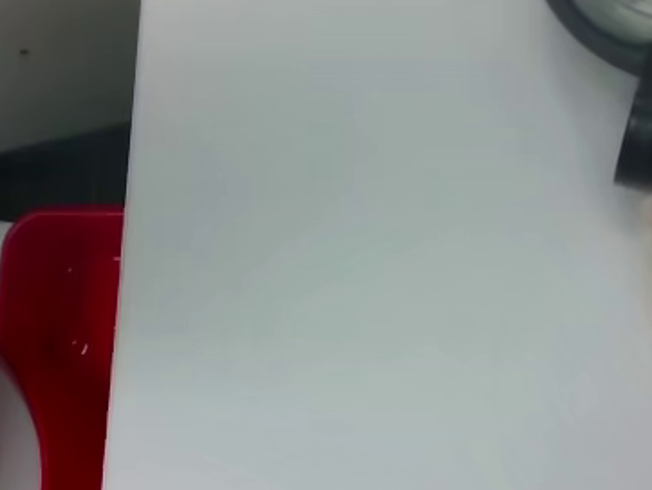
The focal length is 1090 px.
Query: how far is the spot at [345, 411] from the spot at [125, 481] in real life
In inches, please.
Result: 2.0 inches.
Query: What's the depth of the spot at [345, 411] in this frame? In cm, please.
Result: 23.0 centimetres.
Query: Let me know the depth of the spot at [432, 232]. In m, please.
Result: 0.235 metres.
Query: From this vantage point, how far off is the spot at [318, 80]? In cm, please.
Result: 24.9 centimetres.
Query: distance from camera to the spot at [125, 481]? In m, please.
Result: 0.236 metres.
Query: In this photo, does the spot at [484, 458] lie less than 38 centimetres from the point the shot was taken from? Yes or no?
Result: Yes.
